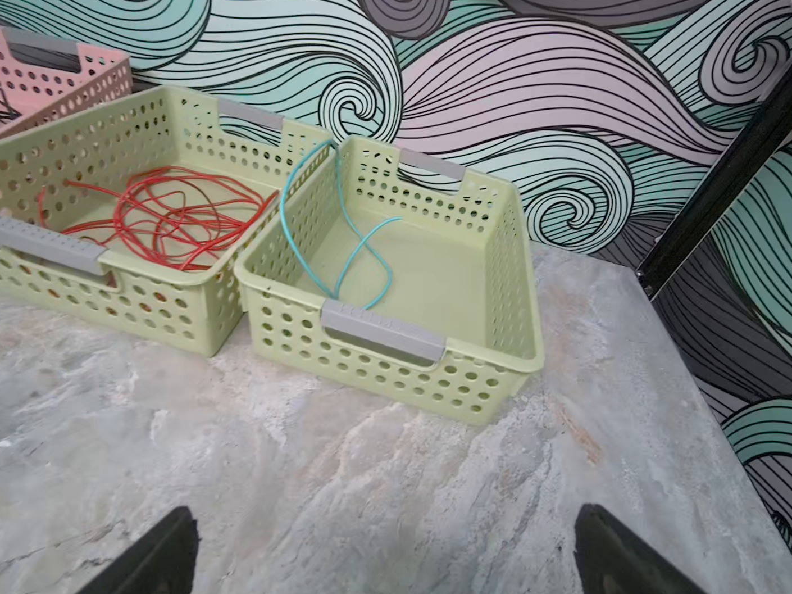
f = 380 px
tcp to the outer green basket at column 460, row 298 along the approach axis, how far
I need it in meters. Only counting the approach direction, the outer green basket at column 460, row 298 is forward of the fingertip plane by 0.306 meters.
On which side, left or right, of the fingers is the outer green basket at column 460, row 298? To reach the outer green basket at column 460, row 298, the hand has to go right.
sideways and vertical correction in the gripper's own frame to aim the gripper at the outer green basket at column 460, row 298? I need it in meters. The in-plane displacement from the gripper axis to the outer green basket at column 460, row 298 amounts to 0.087 meters right and 0.084 meters down.
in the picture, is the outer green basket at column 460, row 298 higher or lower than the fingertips In the picture, the outer green basket at column 460, row 298 appears higher than the fingertips.
